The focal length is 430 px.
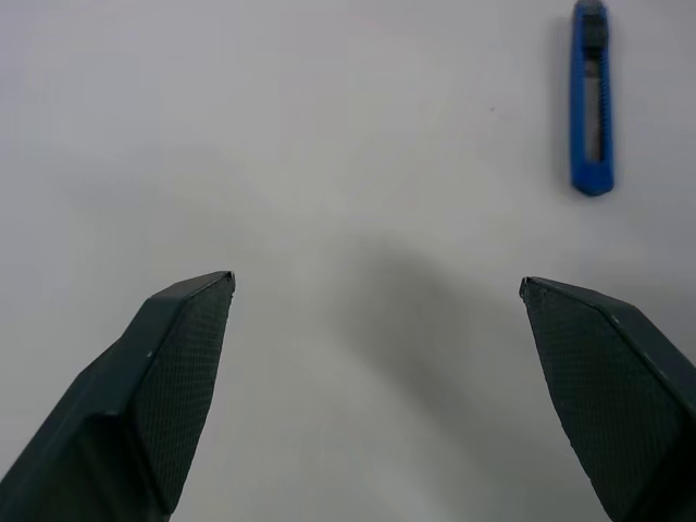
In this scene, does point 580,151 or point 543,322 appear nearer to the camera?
point 543,322

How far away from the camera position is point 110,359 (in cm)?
6.1

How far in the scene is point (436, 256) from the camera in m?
0.145

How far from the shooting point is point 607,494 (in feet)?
0.229

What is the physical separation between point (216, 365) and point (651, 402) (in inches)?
3.09

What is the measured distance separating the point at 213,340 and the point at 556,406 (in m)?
0.072

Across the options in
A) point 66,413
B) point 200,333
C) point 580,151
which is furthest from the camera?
point 580,151

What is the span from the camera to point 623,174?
147mm

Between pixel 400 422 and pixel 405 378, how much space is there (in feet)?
0.043

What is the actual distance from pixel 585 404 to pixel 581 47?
139 millimetres

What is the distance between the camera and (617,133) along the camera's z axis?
151mm

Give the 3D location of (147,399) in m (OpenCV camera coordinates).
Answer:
(-0.029, 0.020, 0.061)

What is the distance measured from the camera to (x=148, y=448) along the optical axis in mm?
61

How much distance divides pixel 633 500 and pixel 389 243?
0.330ft

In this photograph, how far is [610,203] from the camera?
14.4 cm

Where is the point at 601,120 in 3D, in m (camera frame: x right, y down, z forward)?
(0.088, -0.050, 0.148)

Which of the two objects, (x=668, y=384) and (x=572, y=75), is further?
(x=572, y=75)

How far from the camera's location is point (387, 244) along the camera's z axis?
0.493ft

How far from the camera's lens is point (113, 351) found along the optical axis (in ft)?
0.205

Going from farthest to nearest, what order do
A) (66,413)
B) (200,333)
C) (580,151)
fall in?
(580,151) → (200,333) → (66,413)

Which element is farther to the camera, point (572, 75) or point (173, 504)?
point (572, 75)

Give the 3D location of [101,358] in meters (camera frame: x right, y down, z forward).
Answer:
(-0.036, 0.014, 0.063)
